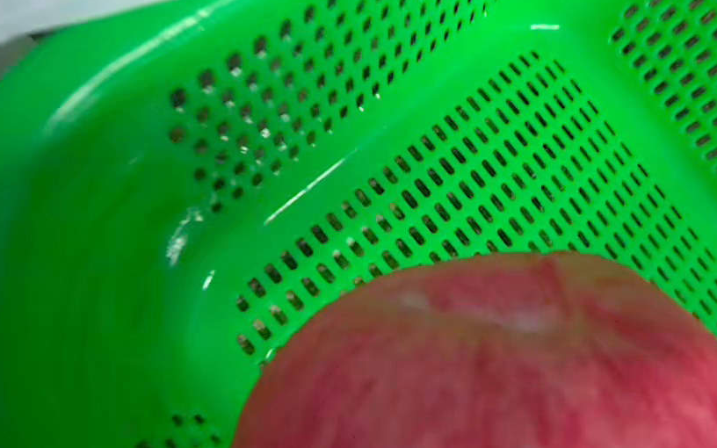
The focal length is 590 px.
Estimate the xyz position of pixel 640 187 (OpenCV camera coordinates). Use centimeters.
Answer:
(12.6, -1.5, 24.3)

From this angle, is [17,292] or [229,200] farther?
[229,200]

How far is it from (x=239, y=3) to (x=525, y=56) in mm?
150

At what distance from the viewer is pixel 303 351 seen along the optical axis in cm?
8.1

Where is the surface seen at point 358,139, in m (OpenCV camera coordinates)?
(0.002, -0.030, 0.223)

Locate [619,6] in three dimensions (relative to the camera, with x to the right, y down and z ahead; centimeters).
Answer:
(10.9, -8.6, 22.6)

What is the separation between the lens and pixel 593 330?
0.073 metres

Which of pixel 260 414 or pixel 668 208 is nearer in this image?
pixel 260 414

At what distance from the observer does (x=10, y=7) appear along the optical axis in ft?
0.388

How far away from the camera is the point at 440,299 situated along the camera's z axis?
84mm

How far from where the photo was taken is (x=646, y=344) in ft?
0.228

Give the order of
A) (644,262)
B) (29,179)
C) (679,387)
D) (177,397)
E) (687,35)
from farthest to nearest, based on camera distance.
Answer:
1. (644,262)
2. (687,35)
3. (177,397)
4. (29,179)
5. (679,387)

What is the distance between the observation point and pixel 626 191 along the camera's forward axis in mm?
243

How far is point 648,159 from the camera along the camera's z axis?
0.807 ft

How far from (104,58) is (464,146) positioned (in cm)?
13.9

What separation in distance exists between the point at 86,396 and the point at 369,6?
0.113 metres

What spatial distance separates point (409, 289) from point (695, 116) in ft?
0.673

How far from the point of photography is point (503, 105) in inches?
9.41

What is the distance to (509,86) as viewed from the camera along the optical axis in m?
0.241

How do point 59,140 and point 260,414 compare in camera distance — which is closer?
point 260,414

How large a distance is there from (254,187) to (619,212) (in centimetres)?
14.8

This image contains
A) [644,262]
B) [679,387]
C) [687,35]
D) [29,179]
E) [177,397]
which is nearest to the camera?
[679,387]
